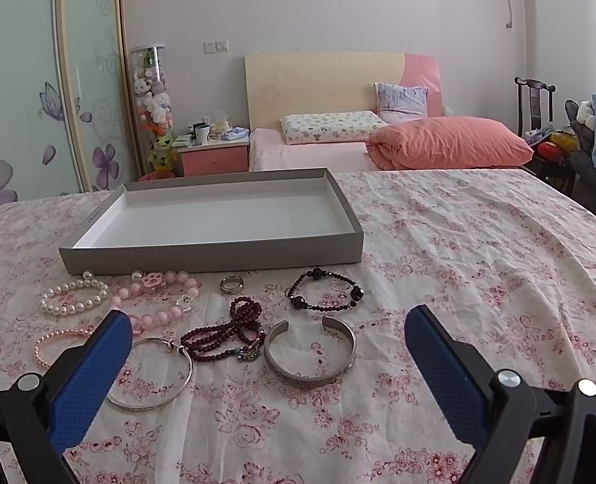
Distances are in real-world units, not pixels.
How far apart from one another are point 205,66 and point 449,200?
2125 millimetres

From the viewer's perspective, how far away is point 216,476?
0.144 m

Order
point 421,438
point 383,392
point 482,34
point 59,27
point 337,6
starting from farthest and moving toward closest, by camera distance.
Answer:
point 482,34 > point 337,6 > point 59,27 > point 383,392 > point 421,438

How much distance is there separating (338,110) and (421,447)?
2308mm

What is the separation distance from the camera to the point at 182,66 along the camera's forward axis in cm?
197.4

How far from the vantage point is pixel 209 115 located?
2.180 m

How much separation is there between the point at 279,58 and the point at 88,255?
2.129 meters

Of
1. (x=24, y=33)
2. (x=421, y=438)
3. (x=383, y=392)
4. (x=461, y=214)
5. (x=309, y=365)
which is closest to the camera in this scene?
(x=421, y=438)

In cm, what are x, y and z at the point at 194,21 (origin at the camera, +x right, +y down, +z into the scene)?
(-69.5, -152.9, 182.5)

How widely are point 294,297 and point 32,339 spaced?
24.6 cm

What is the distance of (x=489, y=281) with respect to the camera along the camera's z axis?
285mm

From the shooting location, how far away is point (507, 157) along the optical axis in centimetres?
118.8

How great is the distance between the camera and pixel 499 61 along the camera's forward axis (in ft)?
7.174

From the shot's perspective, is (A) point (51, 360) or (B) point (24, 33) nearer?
(A) point (51, 360)

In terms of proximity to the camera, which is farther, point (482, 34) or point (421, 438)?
point (482, 34)

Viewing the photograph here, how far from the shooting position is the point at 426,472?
14.1 cm

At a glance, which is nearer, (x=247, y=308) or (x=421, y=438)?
(x=421, y=438)

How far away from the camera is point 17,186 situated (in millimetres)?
930

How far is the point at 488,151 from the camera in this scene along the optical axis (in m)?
1.182

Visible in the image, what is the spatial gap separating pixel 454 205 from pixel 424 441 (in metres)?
0.357

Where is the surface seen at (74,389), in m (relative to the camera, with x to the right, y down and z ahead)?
(-0.055, 0.039, 0.062)

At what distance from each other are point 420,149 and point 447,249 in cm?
97.8

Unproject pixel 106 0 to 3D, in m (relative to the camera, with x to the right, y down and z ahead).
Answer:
(-1.236, -1.583, 1.448)
